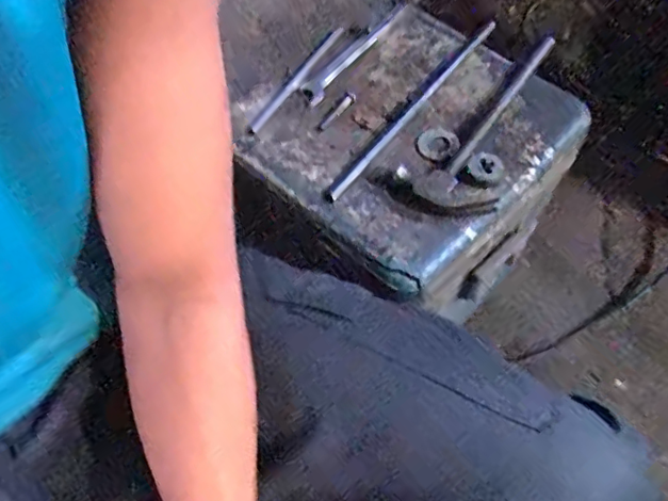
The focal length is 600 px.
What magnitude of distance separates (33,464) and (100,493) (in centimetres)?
6.8

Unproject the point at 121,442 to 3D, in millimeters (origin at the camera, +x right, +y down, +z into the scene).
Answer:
(-159, 144, 446)

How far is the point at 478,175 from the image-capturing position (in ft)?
2.040

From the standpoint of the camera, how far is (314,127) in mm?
674

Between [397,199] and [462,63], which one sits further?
[462,63]

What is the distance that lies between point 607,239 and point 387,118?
55.0 cm

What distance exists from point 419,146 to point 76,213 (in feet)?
1.426

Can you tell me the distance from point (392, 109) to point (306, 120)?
9.9 centimetres

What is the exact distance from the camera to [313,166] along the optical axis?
0.645 m

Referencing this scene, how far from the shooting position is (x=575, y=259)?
1.067 metres

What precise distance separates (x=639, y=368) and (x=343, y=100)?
708 mm

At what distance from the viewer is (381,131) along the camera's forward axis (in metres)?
0.671

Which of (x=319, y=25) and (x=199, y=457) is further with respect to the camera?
(x=319, y=25)

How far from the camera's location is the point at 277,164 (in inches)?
25.47

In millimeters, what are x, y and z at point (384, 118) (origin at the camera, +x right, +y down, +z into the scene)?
(56, -148, 683)

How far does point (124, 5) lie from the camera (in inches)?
9.82

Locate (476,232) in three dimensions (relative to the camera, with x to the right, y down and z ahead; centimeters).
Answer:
(13.9, -1.7, 59.7)

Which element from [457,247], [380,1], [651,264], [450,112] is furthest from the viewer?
[651,264]

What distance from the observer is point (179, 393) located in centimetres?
34.9

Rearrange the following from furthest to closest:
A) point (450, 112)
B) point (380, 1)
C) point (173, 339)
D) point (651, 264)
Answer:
point (651, 264) → point (380, 1) → point (450, 112) → point (173, 339)

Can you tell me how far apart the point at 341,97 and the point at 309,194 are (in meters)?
0.139

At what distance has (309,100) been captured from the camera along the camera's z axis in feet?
2.282
